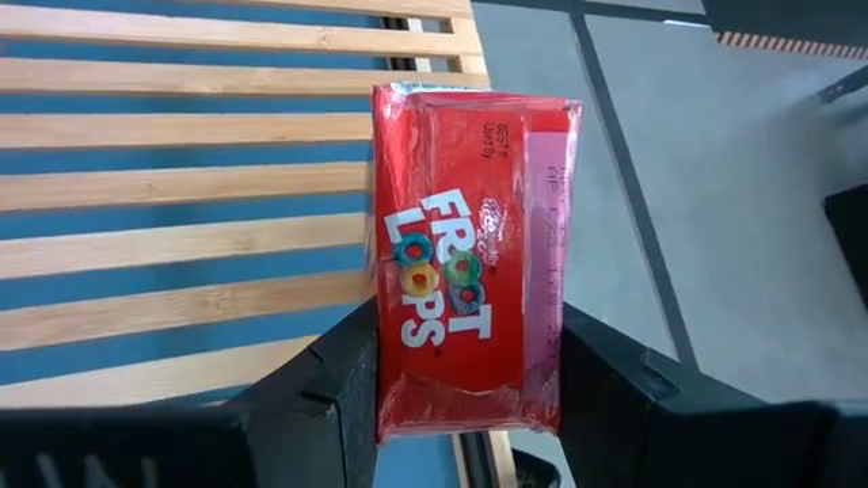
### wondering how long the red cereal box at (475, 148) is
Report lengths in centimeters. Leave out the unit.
6.4

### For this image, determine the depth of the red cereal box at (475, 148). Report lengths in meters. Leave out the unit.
0.082

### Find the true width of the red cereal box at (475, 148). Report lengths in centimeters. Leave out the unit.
3.6

